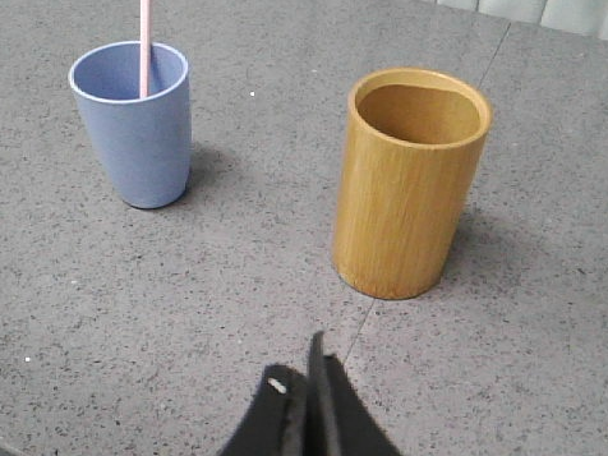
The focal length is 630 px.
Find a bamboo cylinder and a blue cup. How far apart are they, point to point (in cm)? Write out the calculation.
Bamboo cylinder: at (419, 124), depth ≈ 40.8 cm
Blue cup: at (141, 134), depth ≈ 42.0 cm
Offset in the image plane ≈ 18.3 cm
Depth offset = 42.0 - 40.8 = 1.2 cm
Total distance = sqrt(offset in the image plane^2 + depth offset^2) = sqrt(18.3^2 + 1.2^2) = 18.3 cm
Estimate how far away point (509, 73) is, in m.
0.64
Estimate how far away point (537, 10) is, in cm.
69.9
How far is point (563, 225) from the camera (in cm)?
48.3
